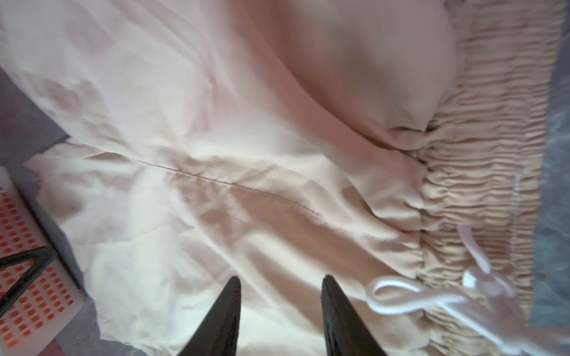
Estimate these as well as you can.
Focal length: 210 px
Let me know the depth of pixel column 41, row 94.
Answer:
From the lens, pixel column 41, row 94 is about 9.4 in away.
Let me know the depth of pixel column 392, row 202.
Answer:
From the lens, pixel column 392, row 202 is about 4.6 in away.
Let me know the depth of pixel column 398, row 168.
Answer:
From the lens, pixel column 398, row 168 is about 4.4 in away.
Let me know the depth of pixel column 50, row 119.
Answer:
From the lens, pixel column 50, row 119 is about 9.9 in away.
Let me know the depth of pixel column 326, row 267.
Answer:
From the lens, pixel column 326, row 267 is about 5.5 in away.
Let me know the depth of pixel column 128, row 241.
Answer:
From the lens, pixel column 128, row 241 is about 10.4 in away.
